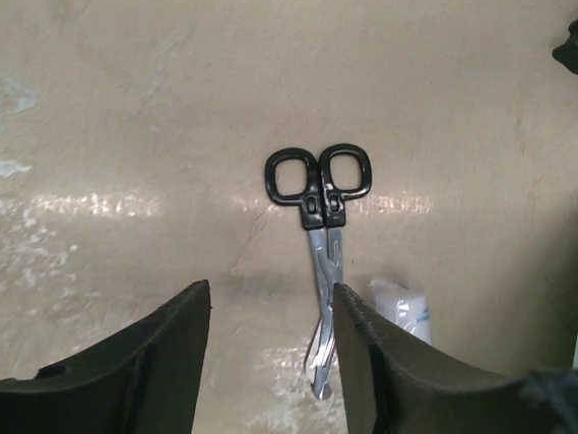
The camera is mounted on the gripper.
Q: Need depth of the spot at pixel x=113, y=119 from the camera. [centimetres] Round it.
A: 22
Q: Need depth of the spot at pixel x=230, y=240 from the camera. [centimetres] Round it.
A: 22
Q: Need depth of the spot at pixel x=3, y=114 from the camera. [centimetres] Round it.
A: 21
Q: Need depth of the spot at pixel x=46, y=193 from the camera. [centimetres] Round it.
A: 21
